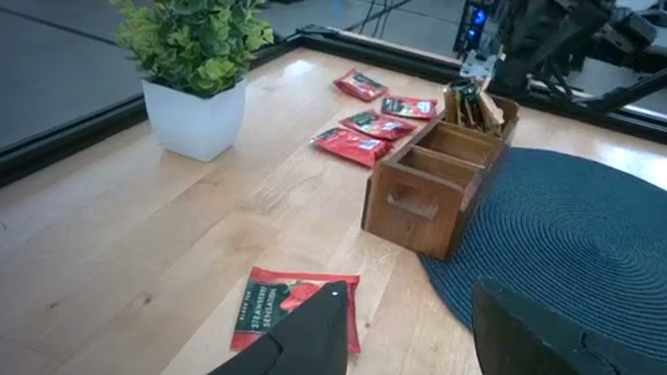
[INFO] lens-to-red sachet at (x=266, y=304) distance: 28.3 cm
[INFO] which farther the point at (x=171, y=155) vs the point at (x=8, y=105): the point at (x=8, y=105)
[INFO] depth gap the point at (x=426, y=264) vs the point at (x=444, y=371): 7.9 cm
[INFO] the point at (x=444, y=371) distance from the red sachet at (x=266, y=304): 12.0 cm
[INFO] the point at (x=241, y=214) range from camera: 36.4 cm
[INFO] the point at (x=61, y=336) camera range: 25.2 cm
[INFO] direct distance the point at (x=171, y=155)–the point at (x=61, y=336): 21.0 cm
